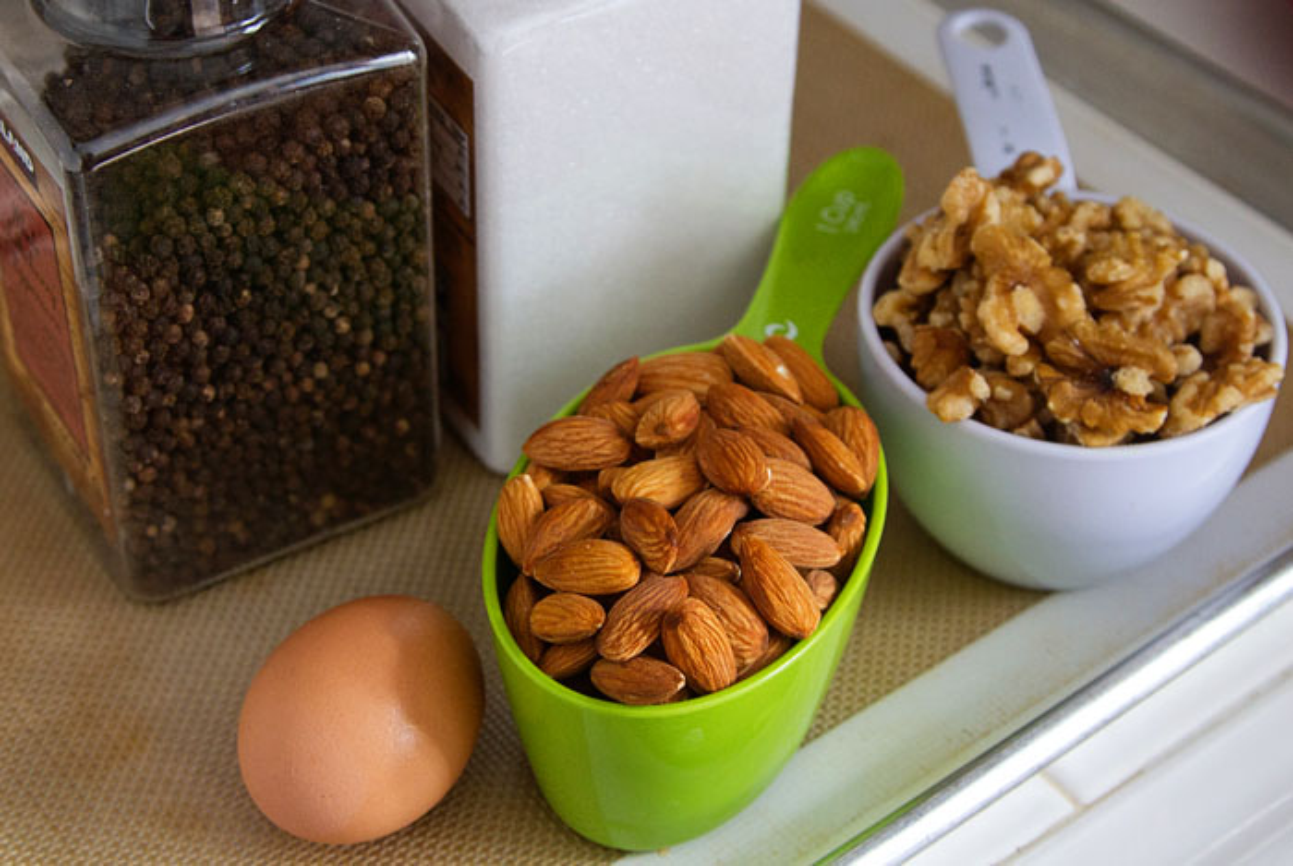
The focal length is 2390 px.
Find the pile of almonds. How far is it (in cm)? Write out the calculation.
Pixel: (686, 519)
Edge pixels: (527, 652), (837, 394)
Size in the image = √((837 − 527)² + (652 − 394)²) = 403 px
Physical size ≈ 8.3 cm
Depth = focal length × physical size ÷ size in the image = 2390 × 8.3 ÷ 403 = 49.2 cm
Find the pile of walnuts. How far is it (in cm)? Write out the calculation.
Pixel: (1070, 316)
Edge pixels: (900, 272), (1280, 372)
Size in the image = √((1280 − 900)² + (372 − 272)²) = 393 px
Physical size ≈ 8.7 cm
Depth = focal length × physical size ÷ size in the image = 2390 × 8.7 ÷ 393 = 52.9 cm
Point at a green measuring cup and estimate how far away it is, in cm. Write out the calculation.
Pixel: (776, 702)
Edge pixels: (616, 846), (876, 154)
Size in the image = √((876 − 616)² + (846 − 154)²) = 739 px
Physical size ≈ 15.1 cm
Depth = focal length × physical size ÷ size in the image = 2390 × 15.1 ÷ 739 = 48.8 cm
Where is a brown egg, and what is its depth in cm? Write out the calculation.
Pixel: (361, 719)
Edge pixels: (266, 817), (457, 623)
Size in the image = √((457 − 266)² + (817 − 623)²) = 272 px
Physical size ≈ 5.5 cm
Depth = focal length × physical size ÷ size in the image = 2390 × 5.5 ÷ 272 = 48.3 cm
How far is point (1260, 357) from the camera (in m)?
0.54
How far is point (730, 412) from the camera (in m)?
0.51
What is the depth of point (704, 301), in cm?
60.5
